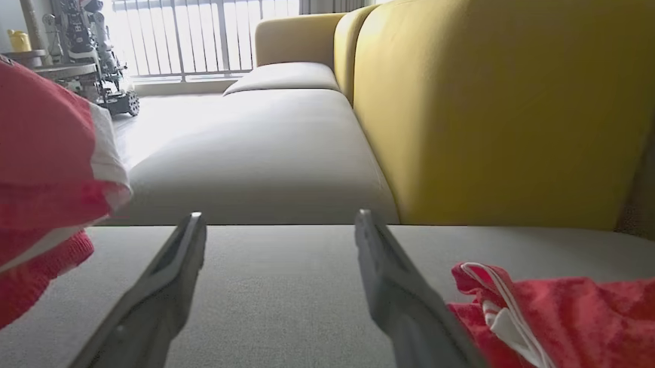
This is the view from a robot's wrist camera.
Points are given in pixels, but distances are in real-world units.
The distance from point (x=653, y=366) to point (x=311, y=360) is 21 cm.
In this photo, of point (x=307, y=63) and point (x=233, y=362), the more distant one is point (x=307, y=63).
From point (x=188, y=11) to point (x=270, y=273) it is 360 cm.
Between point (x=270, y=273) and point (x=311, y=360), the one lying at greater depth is point (x=270, y=273).
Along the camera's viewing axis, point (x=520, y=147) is 54 cm out.
